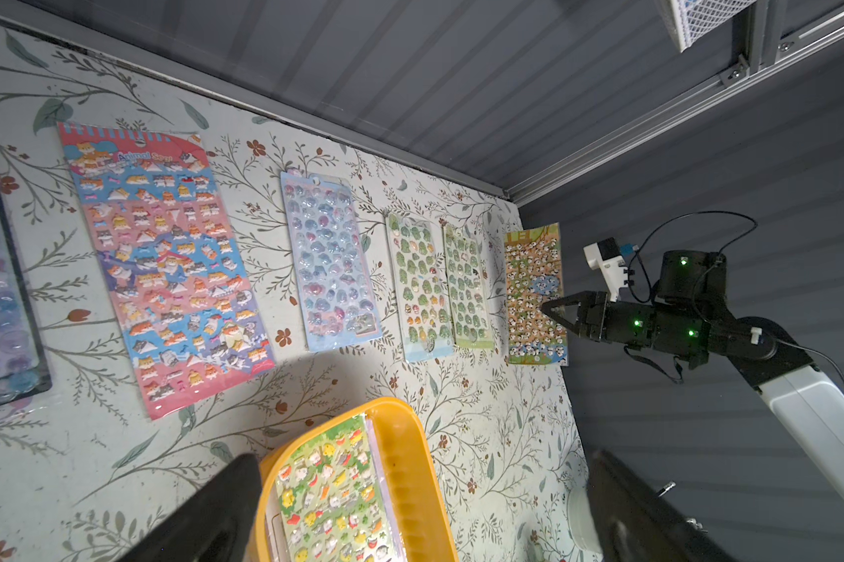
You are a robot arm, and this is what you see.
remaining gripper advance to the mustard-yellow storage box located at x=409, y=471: 0.154 meters
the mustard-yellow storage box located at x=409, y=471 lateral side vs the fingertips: left
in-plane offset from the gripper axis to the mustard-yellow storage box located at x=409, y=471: left by 0.013 meters and down by 0.222 meters
